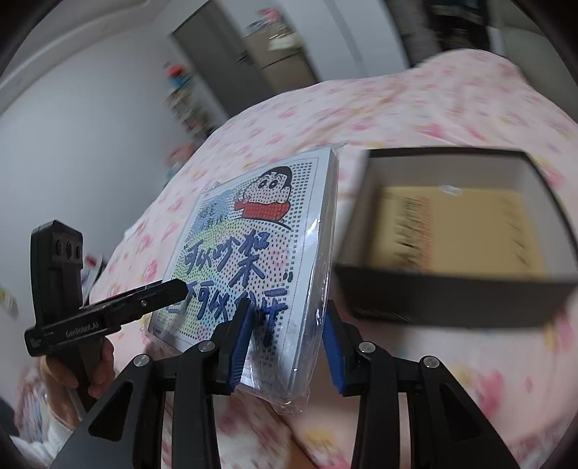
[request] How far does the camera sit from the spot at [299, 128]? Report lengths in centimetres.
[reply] I'd estimate 72.5 centimetres.
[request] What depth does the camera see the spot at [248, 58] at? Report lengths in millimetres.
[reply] I'd say 1807 millimetres.
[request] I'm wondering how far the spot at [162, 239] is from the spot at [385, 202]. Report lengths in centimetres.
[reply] 64.9 centimetres
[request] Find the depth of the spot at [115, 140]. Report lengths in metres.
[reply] Close to 1.503 metres.
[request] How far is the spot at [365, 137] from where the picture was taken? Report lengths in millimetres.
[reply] The camera is 517 millimetres from the spot at [365, 137].
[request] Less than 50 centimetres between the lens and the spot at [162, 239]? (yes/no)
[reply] no
